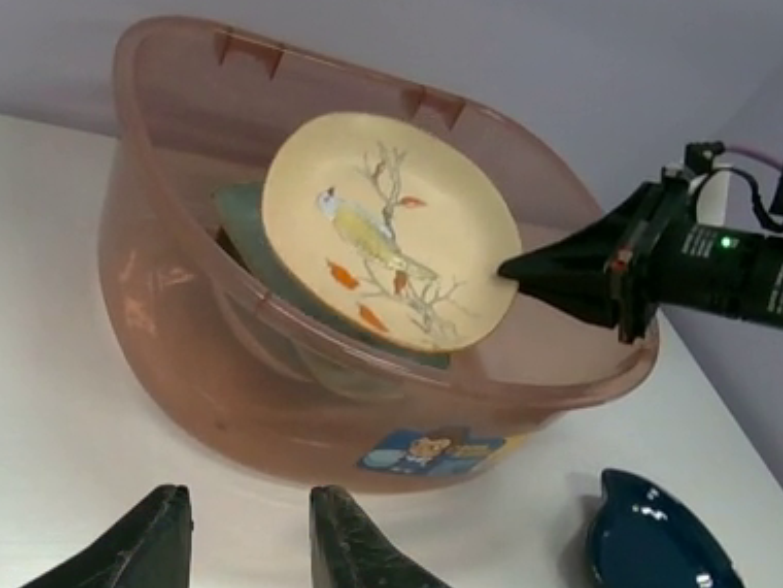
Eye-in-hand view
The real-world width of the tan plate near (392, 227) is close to 19.1 centimeters.
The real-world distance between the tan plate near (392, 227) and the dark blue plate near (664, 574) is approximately 34.6 centimeters.
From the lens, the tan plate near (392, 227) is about 58.0 centimeters away.
